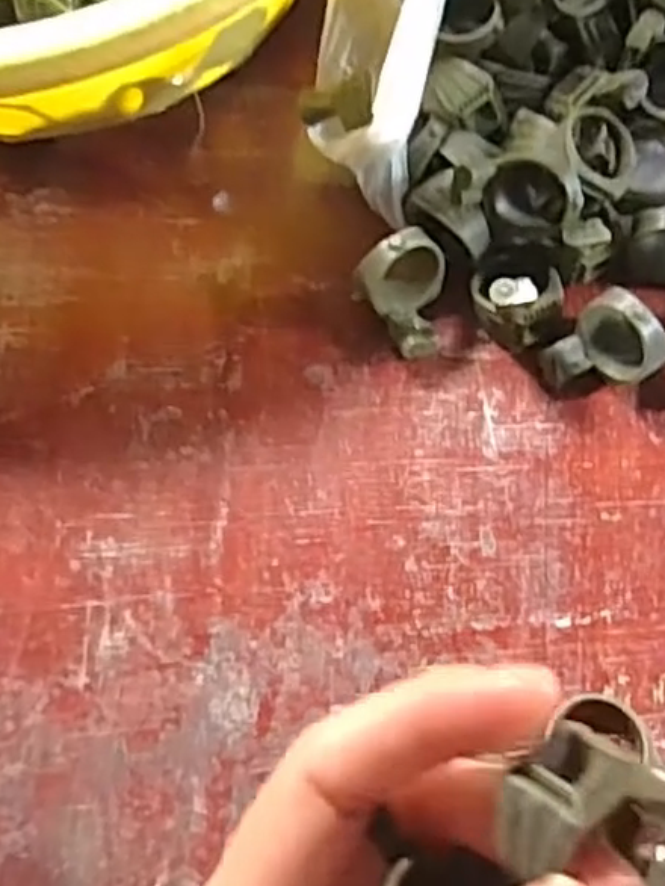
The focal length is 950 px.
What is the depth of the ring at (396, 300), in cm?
25.8
